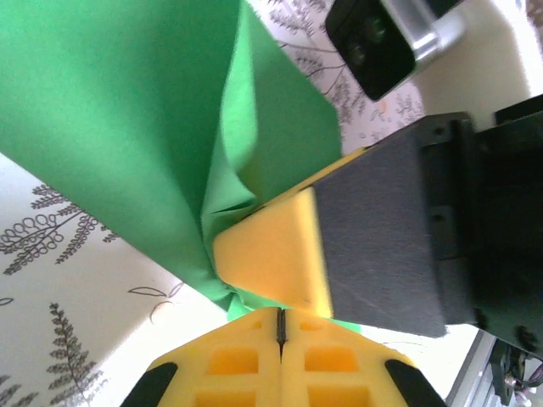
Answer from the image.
Q: How far does the camera sit from the surface at (526, 178)?
A: About 9.0 centimetres.
Q: dist the surface at (383, 220) to the surface at (509, 182)?
A: About 3.9 centimetres.
Q: the depth at the surface at (509, 182)?
A: About 9.3 centimetres.
Q: Camera distance of the surface at (58, 325)?
A: About 8.5 centimetres.
Q: The surface at (208, 84) and the surface at (383, 220): which of them is farther from the lens?
A: The surface at (208, 84).
Q: Distance of the surface at (99, 109) from the lens?
A: About 9.1 centimetres.
